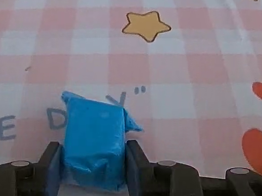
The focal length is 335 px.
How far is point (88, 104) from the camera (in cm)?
14.6
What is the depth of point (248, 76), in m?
0.207
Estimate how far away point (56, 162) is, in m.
0.114
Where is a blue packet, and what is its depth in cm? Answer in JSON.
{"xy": [96, 144], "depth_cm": 13.1}
